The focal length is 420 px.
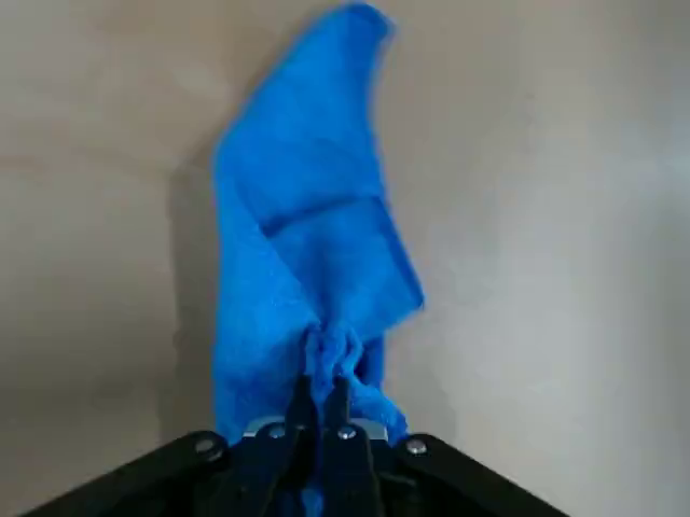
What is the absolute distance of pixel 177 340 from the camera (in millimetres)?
161

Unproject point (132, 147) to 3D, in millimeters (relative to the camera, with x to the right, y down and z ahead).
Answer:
(-79, -44, 154)

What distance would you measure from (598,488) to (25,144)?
327 millimetres

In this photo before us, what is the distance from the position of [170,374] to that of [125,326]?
25 millimetres

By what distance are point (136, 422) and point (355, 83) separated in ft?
0.523

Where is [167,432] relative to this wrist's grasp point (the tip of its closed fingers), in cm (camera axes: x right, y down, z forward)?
(-6.1, 1.5, 0.5)

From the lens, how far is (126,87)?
15.2cm

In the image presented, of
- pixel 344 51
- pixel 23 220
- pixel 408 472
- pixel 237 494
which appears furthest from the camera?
pixel 344 51

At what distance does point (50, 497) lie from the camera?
0.148 metres

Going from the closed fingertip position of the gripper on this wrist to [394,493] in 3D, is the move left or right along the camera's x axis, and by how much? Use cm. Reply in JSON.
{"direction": "right", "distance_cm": 1.9}

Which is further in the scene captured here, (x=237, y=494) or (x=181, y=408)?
(x=181, y=408)

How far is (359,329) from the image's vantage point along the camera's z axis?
0.162 m

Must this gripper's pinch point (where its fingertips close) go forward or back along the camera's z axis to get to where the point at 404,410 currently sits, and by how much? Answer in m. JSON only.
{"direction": "forward", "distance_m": 0.041}

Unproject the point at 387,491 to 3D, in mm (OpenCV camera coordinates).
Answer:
(9, 51, 93)

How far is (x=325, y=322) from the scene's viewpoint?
0.155 m

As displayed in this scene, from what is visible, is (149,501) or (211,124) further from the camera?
(211,124)

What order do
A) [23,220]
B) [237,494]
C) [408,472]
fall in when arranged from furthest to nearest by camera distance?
[23,220] → [408,472] → [237,494]

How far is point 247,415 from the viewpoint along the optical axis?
145 mm

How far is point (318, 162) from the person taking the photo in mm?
166

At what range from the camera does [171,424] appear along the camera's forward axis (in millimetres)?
162

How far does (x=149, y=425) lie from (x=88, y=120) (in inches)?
4.55

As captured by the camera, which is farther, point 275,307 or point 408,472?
point 275,307

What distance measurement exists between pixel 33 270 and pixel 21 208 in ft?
0.072

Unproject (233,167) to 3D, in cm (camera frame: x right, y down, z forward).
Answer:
(-4.2, -3.6, 15.4)

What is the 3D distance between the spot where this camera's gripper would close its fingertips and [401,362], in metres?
0.052

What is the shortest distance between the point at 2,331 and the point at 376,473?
0.137 m

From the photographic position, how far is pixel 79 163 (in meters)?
0.148
